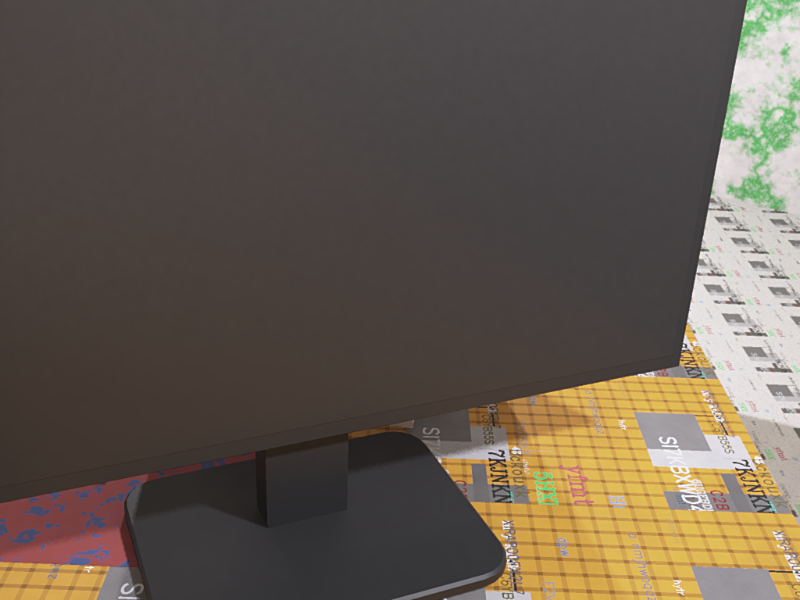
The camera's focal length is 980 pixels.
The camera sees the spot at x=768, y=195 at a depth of 3.739 m.
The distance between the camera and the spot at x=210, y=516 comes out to 0.643 m.
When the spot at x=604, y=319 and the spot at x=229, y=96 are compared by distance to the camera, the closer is the spot at x=229, y=96.
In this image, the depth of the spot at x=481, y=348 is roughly 0.630 m.
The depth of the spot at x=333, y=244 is 0.555 m.
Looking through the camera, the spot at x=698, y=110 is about 0.618 m away.
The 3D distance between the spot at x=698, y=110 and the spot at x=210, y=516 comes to 0.408 m.
